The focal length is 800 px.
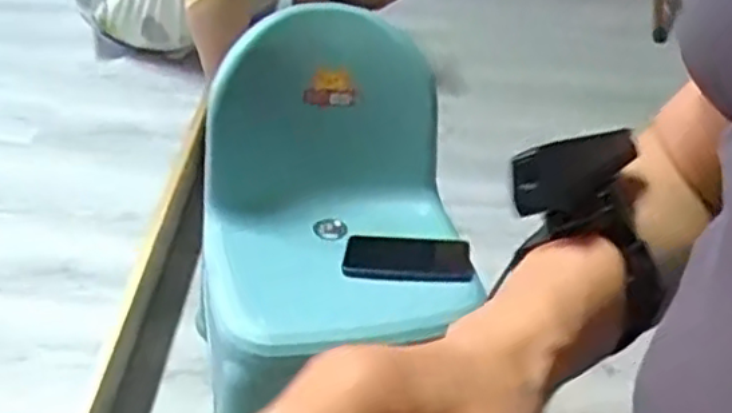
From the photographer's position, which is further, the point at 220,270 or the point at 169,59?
the point at 169,59

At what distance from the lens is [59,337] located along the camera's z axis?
1063 millimetres

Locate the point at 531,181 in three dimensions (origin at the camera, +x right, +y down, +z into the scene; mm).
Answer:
(76, -12, 363)

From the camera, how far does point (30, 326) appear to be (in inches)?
41.69

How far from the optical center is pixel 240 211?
1049 mm

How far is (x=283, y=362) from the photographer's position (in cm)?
85.9

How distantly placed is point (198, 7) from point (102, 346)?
0.702 m

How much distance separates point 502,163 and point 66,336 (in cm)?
131.3

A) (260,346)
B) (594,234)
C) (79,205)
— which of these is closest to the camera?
(594,234)

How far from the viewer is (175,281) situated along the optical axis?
4.596 ft

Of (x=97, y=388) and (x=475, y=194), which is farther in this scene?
(x=475, y=194)

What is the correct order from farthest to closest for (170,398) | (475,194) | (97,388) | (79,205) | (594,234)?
(475,194)
(79,205)
(170,398)
(97,388)
(594,234)

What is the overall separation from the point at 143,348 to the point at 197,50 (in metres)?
0.602

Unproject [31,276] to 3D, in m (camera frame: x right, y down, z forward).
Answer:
(-0.459, 0.095, 1.094)

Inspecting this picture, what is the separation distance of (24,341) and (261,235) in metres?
0.339

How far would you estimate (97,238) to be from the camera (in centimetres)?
121.1

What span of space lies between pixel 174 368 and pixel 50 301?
0.700 ft

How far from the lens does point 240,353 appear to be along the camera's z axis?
0.862 metres

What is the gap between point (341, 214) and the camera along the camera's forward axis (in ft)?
3.503

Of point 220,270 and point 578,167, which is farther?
point 220,270

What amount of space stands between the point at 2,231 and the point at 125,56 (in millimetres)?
436

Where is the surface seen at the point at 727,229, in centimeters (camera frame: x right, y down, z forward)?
(12.3, 0.8, 27.0)

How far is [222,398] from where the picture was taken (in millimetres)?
860
